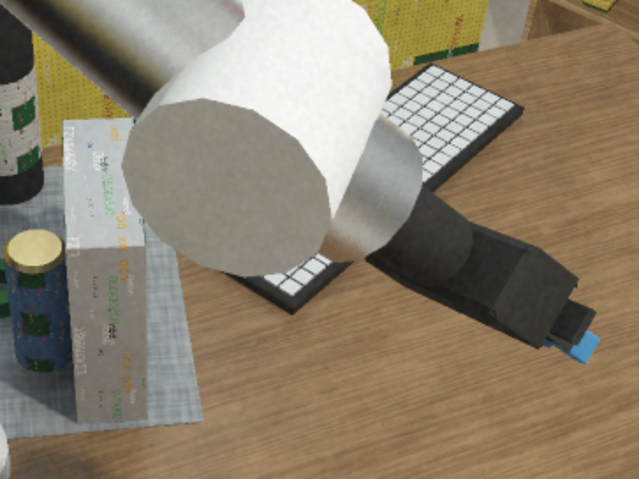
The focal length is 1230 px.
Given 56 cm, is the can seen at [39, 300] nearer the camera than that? No
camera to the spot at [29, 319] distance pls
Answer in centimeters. About 104.0 cm
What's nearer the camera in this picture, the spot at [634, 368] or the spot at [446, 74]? The spot at [634, 368]
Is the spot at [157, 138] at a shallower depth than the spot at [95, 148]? Yes
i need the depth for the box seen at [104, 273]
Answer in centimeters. About 93.5 cm
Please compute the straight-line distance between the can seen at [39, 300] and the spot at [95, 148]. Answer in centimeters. About 13.8 cm
